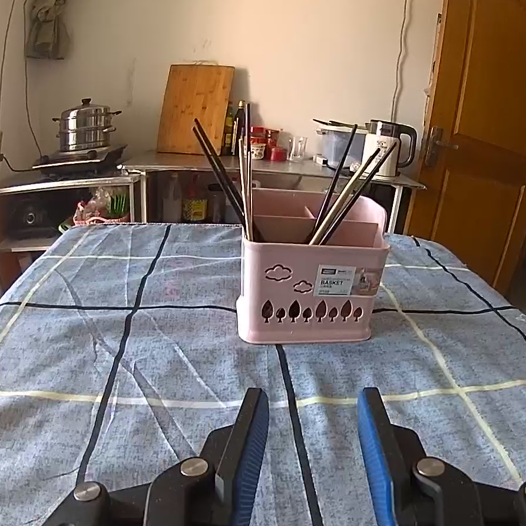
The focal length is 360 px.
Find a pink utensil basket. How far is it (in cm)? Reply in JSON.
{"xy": [301, 294], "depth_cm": 36.0}
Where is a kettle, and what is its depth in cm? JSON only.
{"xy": [383, 135], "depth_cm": 128.7}
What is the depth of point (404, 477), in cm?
7.6
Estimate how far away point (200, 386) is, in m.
0.301
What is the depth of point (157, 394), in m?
0.282
